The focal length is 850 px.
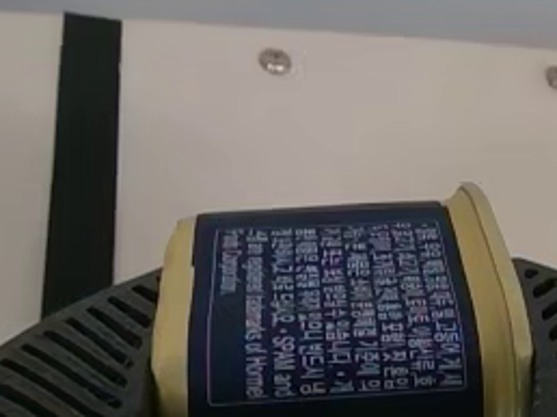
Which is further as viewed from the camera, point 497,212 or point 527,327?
point 497,212

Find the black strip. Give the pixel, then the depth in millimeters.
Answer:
(80,158), 342 millimeters

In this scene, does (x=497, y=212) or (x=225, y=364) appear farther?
(x=497, y=212)

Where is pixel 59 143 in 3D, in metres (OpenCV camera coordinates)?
(-0.082, -0.024, 0.344)

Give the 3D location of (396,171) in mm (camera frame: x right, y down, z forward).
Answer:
(50, -15, 355)

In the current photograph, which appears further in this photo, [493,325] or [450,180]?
[450,180]

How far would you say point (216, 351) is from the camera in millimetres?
100

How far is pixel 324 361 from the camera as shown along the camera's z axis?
9.8cm

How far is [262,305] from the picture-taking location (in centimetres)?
10.5

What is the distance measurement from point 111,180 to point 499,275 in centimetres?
25.1

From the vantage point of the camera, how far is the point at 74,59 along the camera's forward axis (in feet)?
1.195

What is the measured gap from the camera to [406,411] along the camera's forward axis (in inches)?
3.76

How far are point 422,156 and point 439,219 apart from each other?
25.0 cm

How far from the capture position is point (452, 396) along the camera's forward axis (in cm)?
9.5

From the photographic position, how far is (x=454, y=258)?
0.357 ft

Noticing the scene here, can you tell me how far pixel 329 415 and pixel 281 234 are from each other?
0.028 meters

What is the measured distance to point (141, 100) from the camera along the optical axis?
358 mm

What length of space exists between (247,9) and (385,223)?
34.1cm
